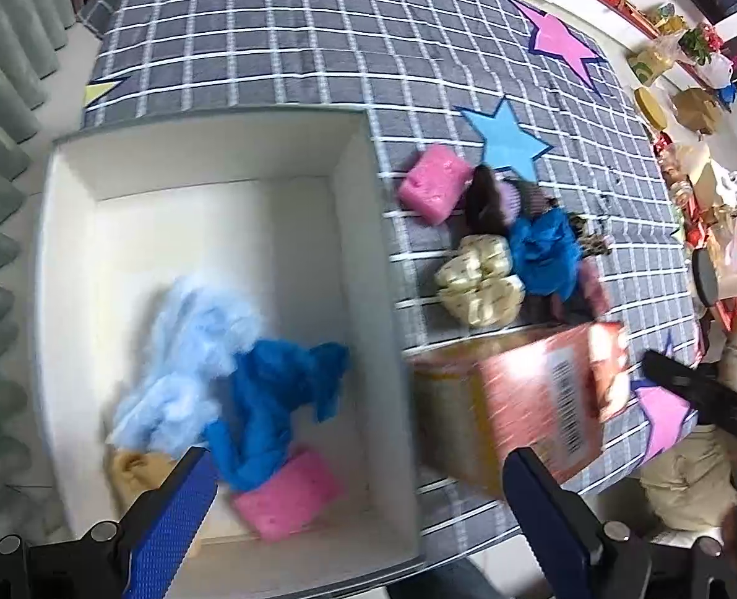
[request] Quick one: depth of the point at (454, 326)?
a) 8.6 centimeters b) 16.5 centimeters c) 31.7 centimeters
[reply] c
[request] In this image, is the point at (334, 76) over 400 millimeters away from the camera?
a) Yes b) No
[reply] b
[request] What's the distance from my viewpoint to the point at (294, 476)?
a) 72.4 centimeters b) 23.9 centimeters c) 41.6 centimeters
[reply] b
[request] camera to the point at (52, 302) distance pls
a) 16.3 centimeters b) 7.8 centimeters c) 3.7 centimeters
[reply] a
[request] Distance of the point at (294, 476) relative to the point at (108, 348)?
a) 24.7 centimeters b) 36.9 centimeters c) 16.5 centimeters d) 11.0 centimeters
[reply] c
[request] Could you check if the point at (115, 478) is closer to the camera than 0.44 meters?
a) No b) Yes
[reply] b
